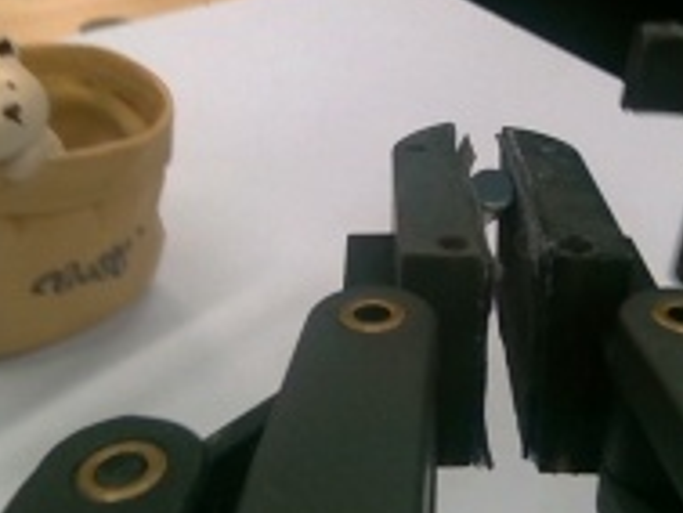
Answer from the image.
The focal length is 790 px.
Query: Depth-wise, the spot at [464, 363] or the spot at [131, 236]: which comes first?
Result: the spot at [464, 363]
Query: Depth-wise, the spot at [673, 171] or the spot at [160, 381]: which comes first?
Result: the spot at [160, 381]
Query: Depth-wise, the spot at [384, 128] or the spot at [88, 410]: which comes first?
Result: the spot at [88, 410]
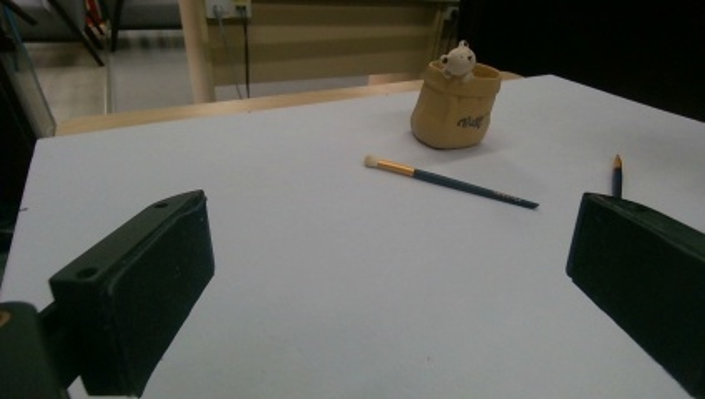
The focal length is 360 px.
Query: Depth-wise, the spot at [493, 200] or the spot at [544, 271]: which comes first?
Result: the spot at [544, 271]
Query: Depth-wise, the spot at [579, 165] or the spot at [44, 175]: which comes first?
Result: the spot at [44, 175]
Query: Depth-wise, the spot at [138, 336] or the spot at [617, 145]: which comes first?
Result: the spot at [138, 336]
